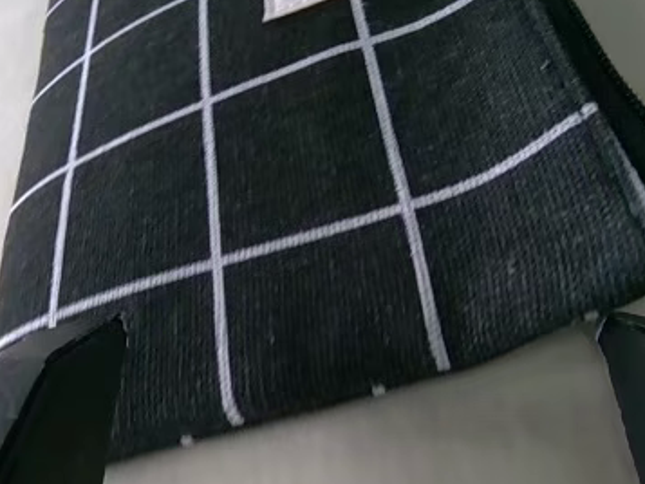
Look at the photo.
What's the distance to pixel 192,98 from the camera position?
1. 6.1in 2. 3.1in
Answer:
1
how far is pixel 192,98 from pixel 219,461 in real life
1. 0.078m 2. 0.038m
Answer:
1
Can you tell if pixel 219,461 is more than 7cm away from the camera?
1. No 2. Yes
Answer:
2
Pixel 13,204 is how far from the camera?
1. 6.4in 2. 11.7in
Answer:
1
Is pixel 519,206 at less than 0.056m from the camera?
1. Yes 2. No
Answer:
2
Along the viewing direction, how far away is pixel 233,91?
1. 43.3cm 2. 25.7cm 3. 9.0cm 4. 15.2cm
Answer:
4
